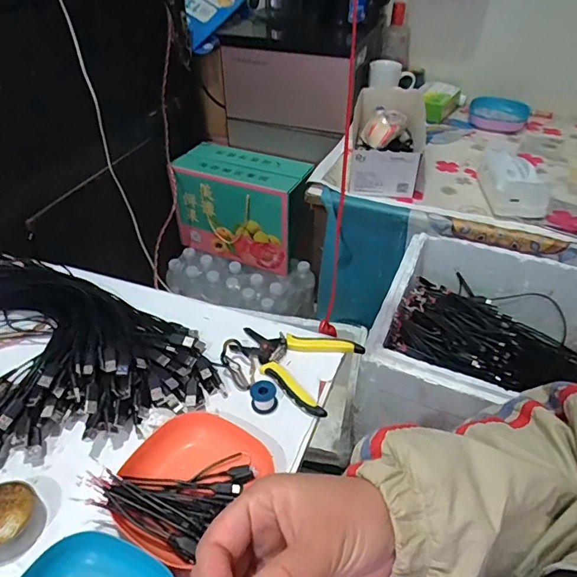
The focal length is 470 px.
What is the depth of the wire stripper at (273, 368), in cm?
59.5
